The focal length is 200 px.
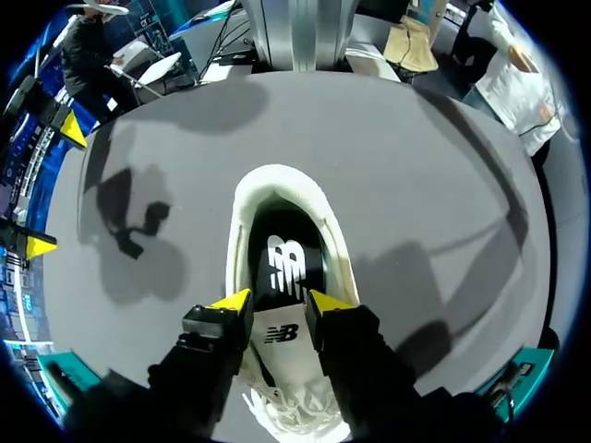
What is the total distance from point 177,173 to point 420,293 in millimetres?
343

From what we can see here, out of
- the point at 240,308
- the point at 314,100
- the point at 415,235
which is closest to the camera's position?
the point at 240,308

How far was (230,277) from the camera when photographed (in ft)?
0.382

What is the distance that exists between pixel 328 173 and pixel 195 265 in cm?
18.6

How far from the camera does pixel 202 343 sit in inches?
2.45

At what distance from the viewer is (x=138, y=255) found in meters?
0.205

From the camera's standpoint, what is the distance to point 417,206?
20.3 cm

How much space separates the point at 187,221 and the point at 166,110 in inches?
9.60

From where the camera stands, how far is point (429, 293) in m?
0.176

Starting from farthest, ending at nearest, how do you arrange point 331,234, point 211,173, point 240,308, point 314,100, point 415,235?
1. point 314,100
2. point 211,173
3. point 415,235
4. point 331,234
5. point 240,308

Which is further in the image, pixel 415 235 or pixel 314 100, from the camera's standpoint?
pixel 314 100

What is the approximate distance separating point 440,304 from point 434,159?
201 mm

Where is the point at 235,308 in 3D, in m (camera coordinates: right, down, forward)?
(-0.026, 0.043, 0.087)

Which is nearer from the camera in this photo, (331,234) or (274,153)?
(331,234)

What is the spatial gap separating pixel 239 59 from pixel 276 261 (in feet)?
2.789

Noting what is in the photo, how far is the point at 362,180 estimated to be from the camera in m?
0.215

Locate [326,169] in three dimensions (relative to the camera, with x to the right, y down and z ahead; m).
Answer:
(0.043, -0.060, 0.220)

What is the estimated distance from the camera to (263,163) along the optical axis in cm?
22.6

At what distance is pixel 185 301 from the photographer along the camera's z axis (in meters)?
0.189

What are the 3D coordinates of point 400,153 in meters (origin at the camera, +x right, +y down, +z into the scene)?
(0.149, -0.091, 0.222)

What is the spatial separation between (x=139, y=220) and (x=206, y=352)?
0.805ft

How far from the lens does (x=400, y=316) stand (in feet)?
0.570

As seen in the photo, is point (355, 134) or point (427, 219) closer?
point (427, 219)
